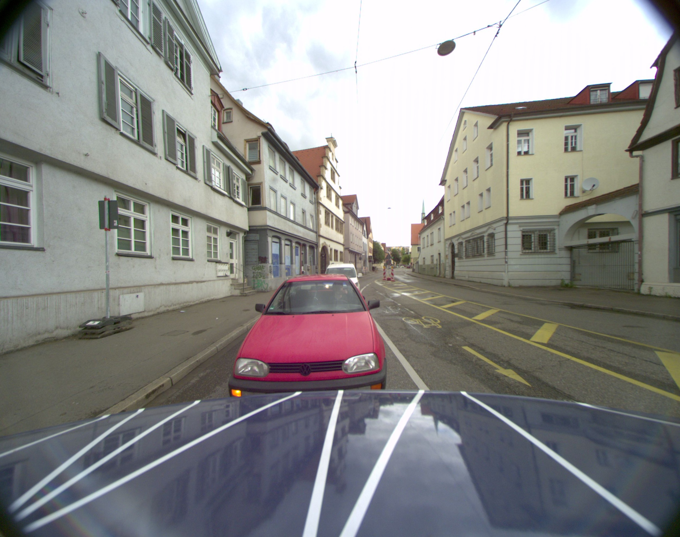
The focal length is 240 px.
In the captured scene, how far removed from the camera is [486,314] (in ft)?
26.0

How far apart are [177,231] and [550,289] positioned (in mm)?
19636

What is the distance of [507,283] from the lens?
15.5 m

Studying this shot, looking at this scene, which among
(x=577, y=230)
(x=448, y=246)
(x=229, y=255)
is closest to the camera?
(x=229, y=255)

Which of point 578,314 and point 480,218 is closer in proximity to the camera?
point 578,314

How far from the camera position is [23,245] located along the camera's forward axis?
4512 millimetres

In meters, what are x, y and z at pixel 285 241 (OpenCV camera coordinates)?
(-3.95, -2.13, 16.93)

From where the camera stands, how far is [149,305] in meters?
7.02

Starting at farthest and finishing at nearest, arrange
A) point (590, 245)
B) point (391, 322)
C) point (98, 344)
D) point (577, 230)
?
point (577, 230), point (590, 245), point (391, 322), point (98, 344)

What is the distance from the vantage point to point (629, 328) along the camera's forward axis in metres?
6.17

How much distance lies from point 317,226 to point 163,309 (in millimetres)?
17465

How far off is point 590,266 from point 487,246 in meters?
5.71

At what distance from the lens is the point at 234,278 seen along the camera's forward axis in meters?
12.9

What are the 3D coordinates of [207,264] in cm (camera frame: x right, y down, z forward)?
(-566, -30, 1009)

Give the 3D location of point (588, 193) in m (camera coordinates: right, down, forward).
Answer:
(15.16, -4.74, 14.67)

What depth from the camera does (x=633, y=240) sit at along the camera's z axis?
10969mm

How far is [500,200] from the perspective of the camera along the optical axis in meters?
15.8

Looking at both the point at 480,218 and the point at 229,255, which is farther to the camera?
the point at 480,218

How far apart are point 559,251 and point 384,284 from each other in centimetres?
1183

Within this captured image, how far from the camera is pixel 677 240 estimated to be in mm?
9491

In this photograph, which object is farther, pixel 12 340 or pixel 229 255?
pixel 229 255

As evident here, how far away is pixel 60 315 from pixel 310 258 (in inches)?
716

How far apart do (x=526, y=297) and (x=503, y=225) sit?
5686mm
